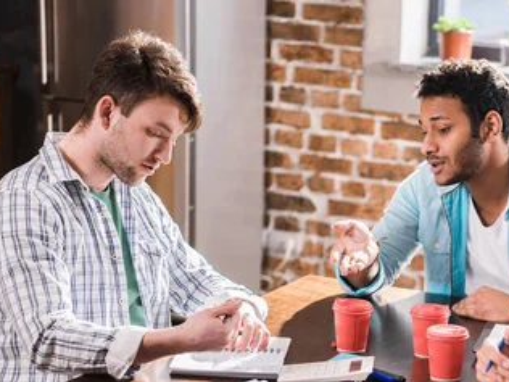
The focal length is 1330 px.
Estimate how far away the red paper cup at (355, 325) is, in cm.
275.2
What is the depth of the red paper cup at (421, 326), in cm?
272.7
